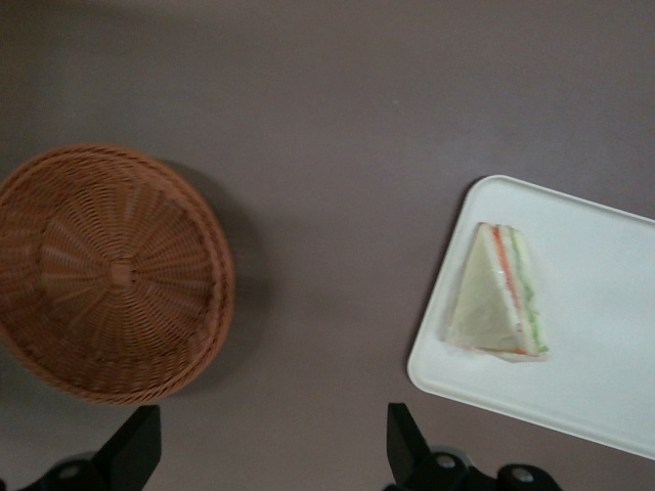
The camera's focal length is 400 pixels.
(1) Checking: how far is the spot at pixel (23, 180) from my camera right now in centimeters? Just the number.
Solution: 41.8
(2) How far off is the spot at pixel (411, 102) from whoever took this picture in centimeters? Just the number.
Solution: 43.2
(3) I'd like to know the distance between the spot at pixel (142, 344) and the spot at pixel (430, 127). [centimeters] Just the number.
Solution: 42.4
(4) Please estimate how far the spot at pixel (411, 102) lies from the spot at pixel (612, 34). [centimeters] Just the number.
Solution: 21.3
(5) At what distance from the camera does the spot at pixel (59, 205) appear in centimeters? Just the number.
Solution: 46.4
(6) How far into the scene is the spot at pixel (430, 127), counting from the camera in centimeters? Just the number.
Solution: 43.5
